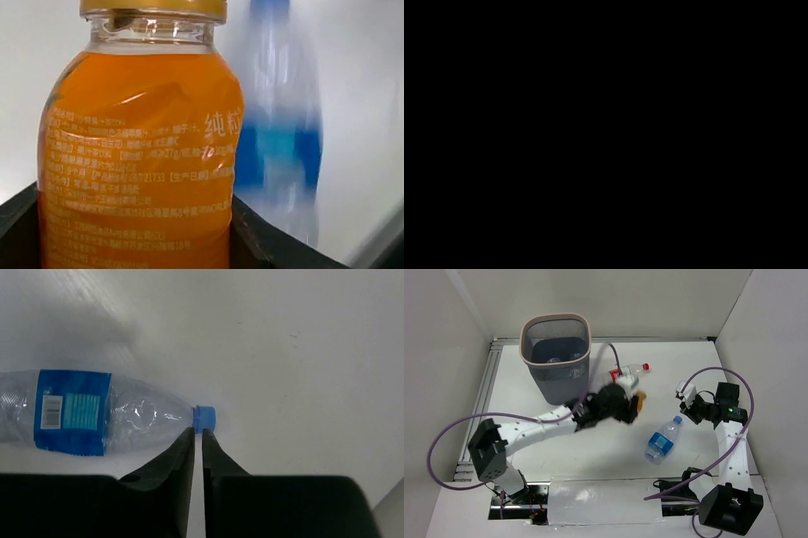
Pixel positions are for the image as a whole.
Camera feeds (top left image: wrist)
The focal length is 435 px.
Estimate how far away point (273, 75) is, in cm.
35.7
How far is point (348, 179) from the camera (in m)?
0.367
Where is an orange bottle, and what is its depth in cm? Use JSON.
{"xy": [135, 120], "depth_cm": 9.7}
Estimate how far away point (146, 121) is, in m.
0.097
